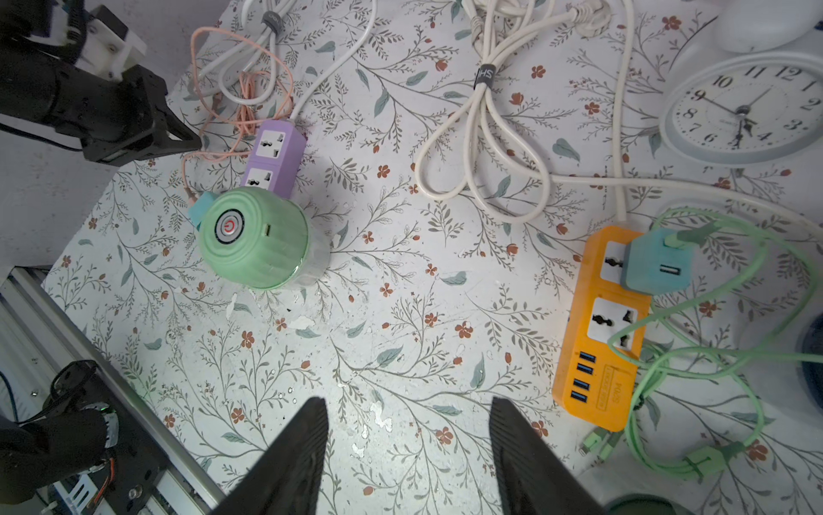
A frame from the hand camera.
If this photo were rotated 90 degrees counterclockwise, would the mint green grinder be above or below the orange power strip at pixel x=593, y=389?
below
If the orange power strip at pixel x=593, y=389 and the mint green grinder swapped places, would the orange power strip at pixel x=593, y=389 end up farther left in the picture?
yes
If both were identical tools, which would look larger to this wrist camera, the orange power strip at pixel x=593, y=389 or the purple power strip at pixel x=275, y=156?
the orange power strip
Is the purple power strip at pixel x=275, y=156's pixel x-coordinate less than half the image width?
yes
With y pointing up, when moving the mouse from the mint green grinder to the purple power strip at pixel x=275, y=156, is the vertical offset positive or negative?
positive
